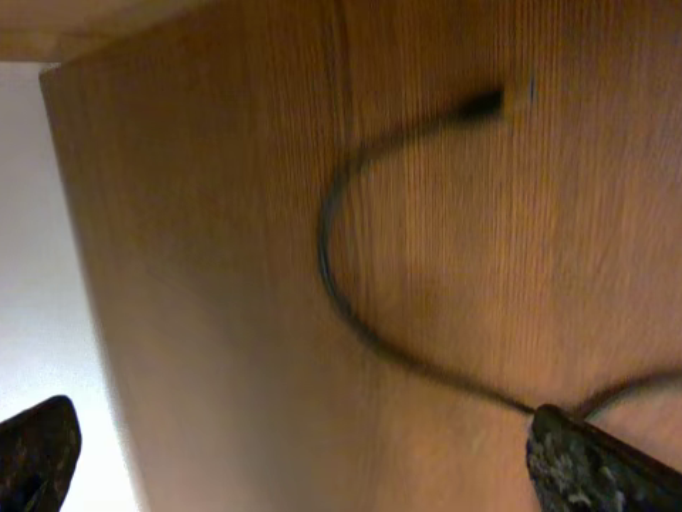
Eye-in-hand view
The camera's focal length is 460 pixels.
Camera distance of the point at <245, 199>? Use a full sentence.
From the viewpoint of this photo, the point at <245, 199> is 13.2 in away.
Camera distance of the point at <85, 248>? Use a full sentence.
From the viewpoint of this photo, the point at <85, 248> is 19.9 in away.
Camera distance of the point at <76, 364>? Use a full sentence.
From the viewpoint of this photo, the point at <76, 364> is 21.7 in away.
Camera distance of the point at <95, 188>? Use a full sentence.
From the viewpoint of this photo, the point at <95, 188> is 18.2 in away.
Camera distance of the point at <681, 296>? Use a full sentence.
From the viewpoint of this photo, the point at <681, 296> is 7.9 in away.
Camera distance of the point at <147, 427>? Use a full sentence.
From the viewpoint of this photo, the point at <147, 427> is 20.5 in away.
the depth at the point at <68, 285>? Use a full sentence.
The distance from the camera to the point at <68, 285> is 21.0 in.
